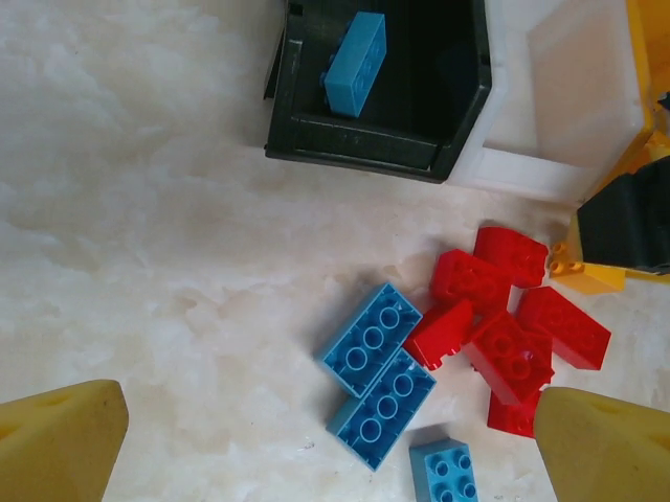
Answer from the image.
- est. distance the black plastic bin at pixel 366,145 to the spot at pixel 244,431: 18.0 cm
- extra depth of the black plastic bin at pixel 366,145 over the spot at pixel 283,71: 3.8 cm
- estimated depth of the spot at pixel 488,160: 27.0 cm
- closer one (the spot at pixel 666,342, the spot at pixel 244,431): the spot at pixel 244,431
- range the spot at pixel 666,342 to the spot at pixel 488,160: 24.1 cm
